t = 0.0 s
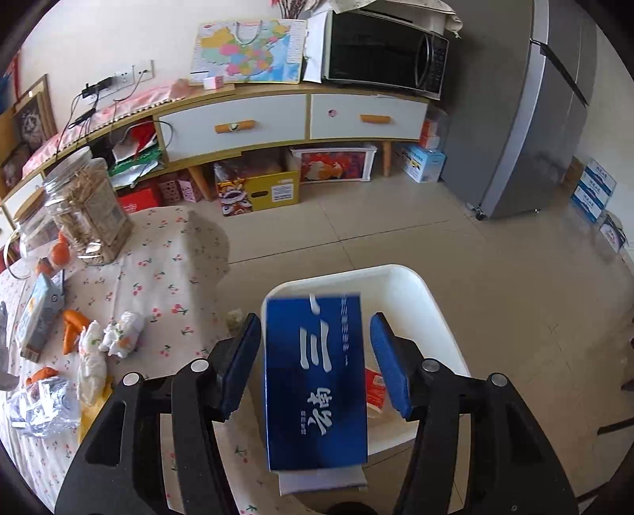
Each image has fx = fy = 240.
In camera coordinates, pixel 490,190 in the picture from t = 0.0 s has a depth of 30.6 inches.
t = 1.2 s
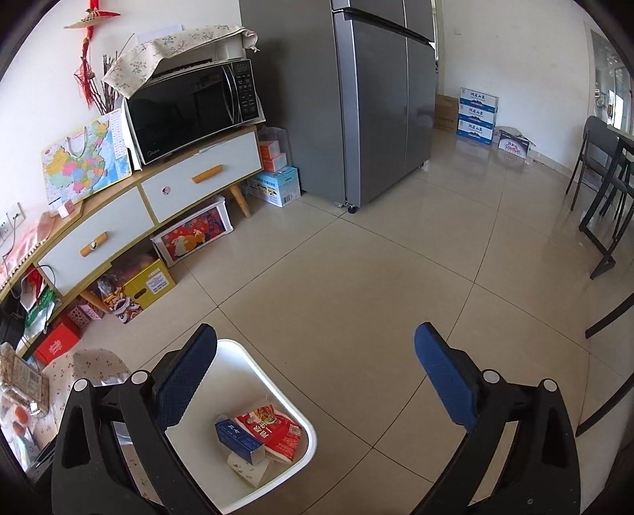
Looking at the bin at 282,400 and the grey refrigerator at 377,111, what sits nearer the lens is the bin.
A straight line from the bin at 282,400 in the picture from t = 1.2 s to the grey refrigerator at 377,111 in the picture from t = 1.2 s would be 36.3 inches long.
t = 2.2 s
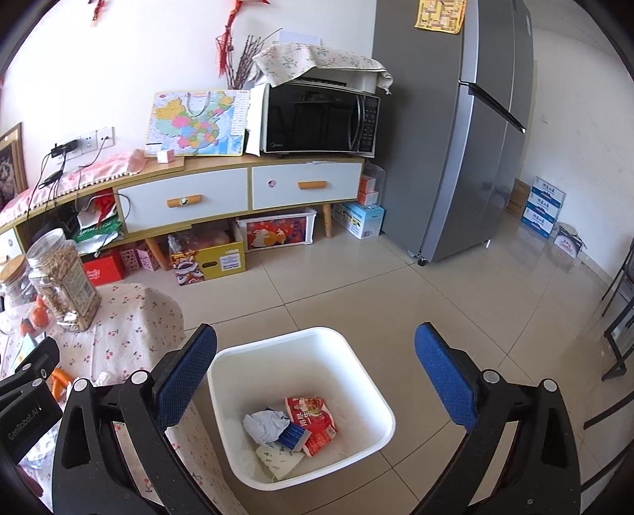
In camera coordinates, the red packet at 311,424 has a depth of 17.5 inches.
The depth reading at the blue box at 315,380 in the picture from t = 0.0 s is 4.8 inches.
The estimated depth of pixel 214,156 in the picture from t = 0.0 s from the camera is 27.9 inches.
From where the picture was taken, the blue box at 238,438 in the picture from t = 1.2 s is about 14.5 inches away.
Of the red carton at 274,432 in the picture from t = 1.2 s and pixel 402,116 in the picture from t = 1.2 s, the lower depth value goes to the red carton at 274,432 in the picture from t = 1.2 s.
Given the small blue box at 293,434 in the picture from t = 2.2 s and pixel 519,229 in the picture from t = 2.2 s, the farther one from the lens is pixel 519,229 in the picture from t = 2.2 s.
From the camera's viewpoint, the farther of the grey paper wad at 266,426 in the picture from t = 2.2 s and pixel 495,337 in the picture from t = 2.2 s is pixel 495,337 in the picture from t = 2.2 s.
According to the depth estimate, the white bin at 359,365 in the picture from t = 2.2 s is 13.5 inches from the camera.
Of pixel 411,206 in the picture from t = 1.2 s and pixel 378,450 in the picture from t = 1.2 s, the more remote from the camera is pixel 411,206 in the picture from t = 1.2 s.
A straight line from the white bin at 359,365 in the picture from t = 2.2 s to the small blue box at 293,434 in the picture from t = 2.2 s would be 8.6 inches long.
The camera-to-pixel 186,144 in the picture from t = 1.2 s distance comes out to 25.5 inches.
